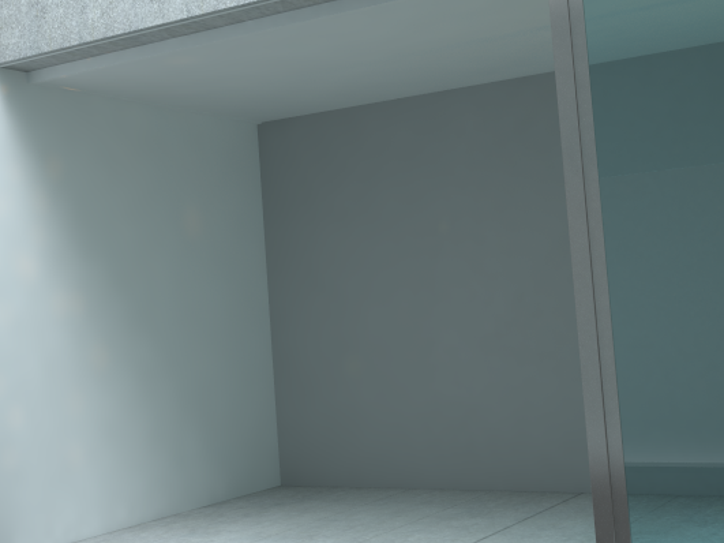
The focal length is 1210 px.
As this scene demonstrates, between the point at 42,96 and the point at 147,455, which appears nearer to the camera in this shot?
the point at 42,96

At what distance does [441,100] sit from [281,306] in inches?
56.5

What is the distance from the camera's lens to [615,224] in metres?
3.71

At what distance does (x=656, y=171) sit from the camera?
3649 mm

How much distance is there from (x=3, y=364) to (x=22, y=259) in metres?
0.46

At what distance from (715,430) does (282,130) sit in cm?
360

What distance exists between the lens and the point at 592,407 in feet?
12.3

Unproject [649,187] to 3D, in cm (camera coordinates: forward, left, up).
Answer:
(366, -85, 25)

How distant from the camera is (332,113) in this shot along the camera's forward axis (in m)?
6.48

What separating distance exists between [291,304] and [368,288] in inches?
19.3

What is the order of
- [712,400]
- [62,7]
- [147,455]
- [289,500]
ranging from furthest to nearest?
[289,500] > [147,455] > [62,7] > [712,400]

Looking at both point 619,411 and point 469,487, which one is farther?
point 469,487

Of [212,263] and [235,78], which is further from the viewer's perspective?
[212,263]

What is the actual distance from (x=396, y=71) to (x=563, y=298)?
1.35 m

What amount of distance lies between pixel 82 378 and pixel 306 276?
1.62 m

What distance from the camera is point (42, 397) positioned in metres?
5.09

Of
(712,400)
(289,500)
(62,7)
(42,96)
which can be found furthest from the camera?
(289,500)

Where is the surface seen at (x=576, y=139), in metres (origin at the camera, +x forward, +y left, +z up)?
(3.75, -0.65, 0.40)

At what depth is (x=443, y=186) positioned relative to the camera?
6162mm

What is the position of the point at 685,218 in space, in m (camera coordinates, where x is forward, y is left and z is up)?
(3.61, -0.94, 0.16)

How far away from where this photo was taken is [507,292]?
6001mm

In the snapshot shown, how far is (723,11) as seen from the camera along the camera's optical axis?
3552 millimetres

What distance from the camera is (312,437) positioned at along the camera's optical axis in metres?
6.54
